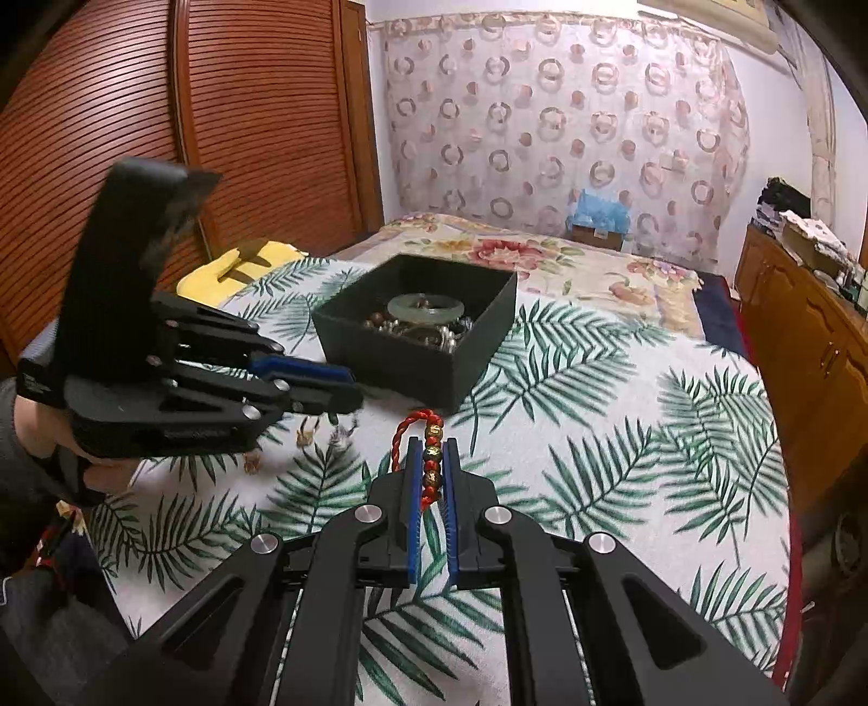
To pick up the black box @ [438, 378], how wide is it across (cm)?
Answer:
14.2 cm.
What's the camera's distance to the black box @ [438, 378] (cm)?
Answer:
21.9 cm.
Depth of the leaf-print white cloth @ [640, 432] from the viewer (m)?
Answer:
0.205 m.
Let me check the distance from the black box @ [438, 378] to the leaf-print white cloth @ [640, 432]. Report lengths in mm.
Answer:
152 mm.
